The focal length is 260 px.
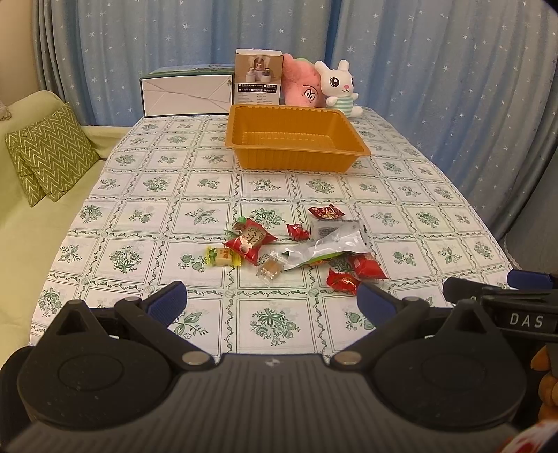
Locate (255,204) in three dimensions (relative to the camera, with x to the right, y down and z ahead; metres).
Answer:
(-0.028, -0.026, 0.419)

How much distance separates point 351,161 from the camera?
0.481 metres

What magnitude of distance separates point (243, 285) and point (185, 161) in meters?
0.312

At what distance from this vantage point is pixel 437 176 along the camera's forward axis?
548 millimetres

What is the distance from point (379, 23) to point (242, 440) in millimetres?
1028

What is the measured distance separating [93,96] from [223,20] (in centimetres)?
79.5

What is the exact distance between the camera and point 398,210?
43.9cm

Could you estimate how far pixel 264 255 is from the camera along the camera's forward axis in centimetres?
34.5

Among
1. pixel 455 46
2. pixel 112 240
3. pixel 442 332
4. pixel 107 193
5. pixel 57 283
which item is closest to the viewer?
pixel 442 332

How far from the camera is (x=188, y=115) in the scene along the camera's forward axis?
0.678 m

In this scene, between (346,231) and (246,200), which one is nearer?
(346,231)

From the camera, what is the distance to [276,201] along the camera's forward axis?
1.402 ft

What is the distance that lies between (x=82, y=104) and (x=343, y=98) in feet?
4.369

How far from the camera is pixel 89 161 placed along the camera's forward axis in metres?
1.027

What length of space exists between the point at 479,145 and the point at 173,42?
144.2 centimetres

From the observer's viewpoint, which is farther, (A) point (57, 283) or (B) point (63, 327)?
(A) point (57, 283)

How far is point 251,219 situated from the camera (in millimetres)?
364

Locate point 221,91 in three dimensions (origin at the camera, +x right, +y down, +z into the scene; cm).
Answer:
(-13.9, -35.6, 64.9)

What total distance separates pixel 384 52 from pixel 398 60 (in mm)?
68

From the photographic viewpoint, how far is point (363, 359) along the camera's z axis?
59 mm

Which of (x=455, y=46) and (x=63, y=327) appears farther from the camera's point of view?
(x=455, y=46)

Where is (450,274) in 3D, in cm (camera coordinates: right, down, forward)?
(27.9, 8.4, 33.2)

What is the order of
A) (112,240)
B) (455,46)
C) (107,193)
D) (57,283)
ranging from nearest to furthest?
(57,283) → (112,240) → (107,193) → (455,46)
